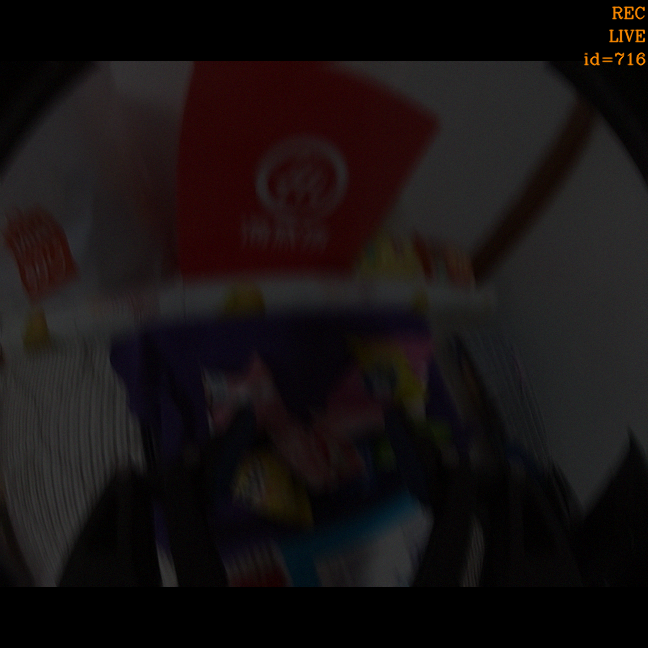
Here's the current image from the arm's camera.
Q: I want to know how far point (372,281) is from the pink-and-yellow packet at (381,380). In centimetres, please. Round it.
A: About 13 cm.
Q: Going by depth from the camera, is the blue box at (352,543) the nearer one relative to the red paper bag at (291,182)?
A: Yes.
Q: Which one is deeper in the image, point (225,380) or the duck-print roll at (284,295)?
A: The duck-print roll at (284,295).
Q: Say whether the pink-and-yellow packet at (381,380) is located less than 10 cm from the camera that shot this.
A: No.
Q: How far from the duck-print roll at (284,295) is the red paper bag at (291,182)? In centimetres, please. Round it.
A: About 11 cm.
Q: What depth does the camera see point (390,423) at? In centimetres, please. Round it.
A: About 11 cm.
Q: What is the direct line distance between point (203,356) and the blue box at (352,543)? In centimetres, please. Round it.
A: About 21 cm.
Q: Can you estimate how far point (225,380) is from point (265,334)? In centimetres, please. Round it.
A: About 8 cm.
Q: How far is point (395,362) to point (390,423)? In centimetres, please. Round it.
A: About 14 cm.
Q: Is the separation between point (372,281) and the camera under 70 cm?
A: Yes.
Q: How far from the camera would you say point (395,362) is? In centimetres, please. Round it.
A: About 24 cm.
